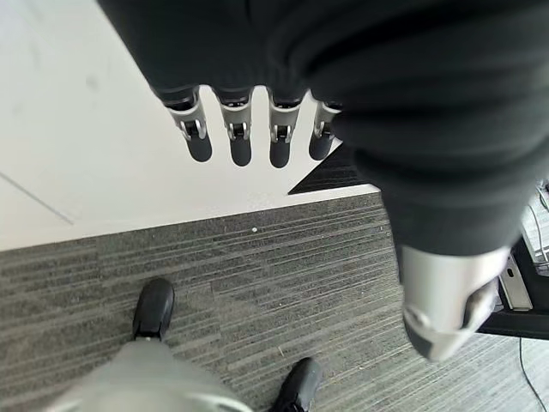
What depth does the camera see point (347, 129) at?
About 6.1 cm
Can you tell if point (170, 316) is closer to the camera than point (449, 348)? Answer yes or no.
No
Checking: how far is point (103, 53) from my camera right now?
About 17.3 cm
How long would a straight line from point (449, 348) to point (292, 320) be?
About 60.9 cm
What depth would a depth sensor at the camera report for point (363, 354)?
About 69.0 cm
Please tell me the depth of point (292, 320) as seen from the camera.
About 65.0 cm
Camera-to-point (363, 220) range?
About 80.0 cm
